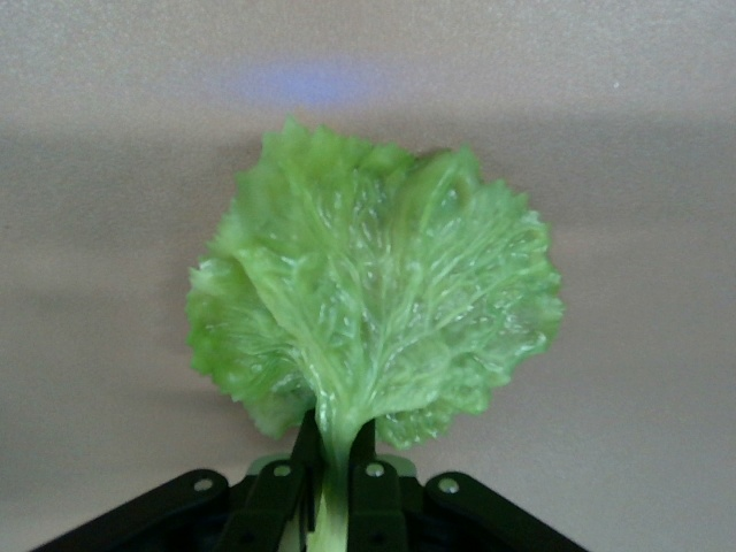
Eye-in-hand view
Euclidean the surface at [79, 214]–the surface at [390, 510]: 0.12 m
the surface at [294, 67] / the surface at [183, 285] distance: 0.07 m
farther target (the surface at [183, 285], the surface at [421, 54]): the surface at [183, 285]
closer one (the surface at [390, 510], the surface at [245, 242]): the surface at [390, 510]
